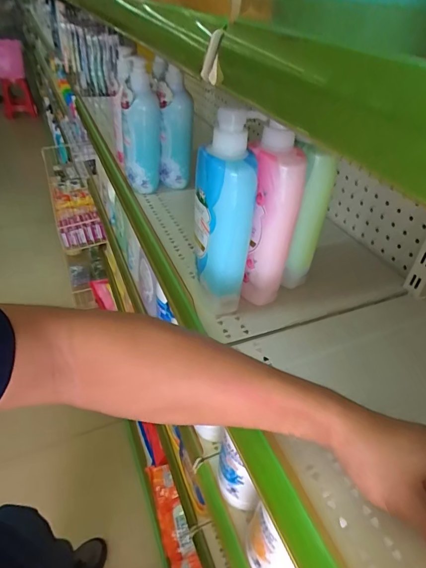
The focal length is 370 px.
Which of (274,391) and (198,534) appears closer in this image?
(274,391)

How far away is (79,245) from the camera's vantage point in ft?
5.55

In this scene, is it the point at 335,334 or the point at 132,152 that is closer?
the point at 335,334

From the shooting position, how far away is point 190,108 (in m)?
0.69

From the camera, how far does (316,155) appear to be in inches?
16.93

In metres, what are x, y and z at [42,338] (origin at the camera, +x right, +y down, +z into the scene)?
(-0.129, 0.041, 0.281)

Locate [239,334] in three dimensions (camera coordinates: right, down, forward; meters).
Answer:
(0.033, 0.065, 0.476)

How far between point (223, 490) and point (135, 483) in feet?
3.08

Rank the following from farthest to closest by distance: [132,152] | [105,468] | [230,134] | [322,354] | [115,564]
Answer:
[105,468], [115,564], [132,152], [322,354], [230,134]

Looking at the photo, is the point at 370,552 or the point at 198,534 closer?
the point at 370,552

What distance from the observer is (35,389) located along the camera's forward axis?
0.934 feet

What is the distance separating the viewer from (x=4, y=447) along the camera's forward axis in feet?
4.61

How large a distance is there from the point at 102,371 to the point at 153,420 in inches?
2.49

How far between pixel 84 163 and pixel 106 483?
200.7 centimetres

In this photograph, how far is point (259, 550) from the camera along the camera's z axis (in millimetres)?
453

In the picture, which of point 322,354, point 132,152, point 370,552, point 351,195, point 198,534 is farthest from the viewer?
point 198,534

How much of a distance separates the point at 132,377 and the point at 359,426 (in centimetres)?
18.1

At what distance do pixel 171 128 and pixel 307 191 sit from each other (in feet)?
1.27

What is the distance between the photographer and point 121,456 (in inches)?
56.45

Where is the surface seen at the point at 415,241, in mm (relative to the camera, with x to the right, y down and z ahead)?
(301, -64, 551)

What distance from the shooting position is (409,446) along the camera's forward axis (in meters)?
0.26

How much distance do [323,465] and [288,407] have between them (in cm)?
9.7

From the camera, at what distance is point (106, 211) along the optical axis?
1278 millimetres
